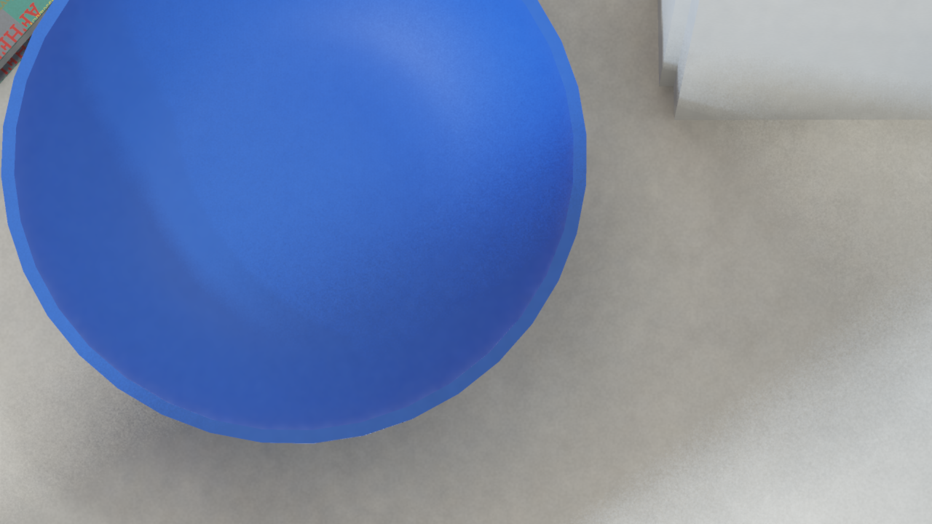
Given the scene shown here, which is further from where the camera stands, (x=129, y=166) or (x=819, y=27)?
(x=129, y=166)

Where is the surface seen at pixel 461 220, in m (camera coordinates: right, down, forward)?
(-0.001, -0.010, 0.954)

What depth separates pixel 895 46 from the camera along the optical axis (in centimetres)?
90.5

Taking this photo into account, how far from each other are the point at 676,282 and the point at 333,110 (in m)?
0.091

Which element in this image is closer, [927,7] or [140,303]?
[927,7]

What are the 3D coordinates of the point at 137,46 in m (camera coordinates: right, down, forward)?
(-0.077, -0.051, 0.954)

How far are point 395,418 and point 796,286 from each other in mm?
109

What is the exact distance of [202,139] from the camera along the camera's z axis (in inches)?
37.79

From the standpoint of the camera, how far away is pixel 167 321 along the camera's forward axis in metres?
0.945

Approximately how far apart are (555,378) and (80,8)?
5.52 inches

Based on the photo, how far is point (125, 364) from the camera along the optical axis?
92.4cm

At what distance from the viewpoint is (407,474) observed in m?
0.946

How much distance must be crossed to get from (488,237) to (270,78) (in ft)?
0.215

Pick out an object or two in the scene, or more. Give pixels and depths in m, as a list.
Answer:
- bowl (293, 200): 0.957 m

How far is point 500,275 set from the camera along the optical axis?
941 millimetres

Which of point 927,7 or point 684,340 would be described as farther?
point 684,340

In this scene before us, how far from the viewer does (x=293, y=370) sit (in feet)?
3.093

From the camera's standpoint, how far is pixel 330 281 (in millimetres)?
952
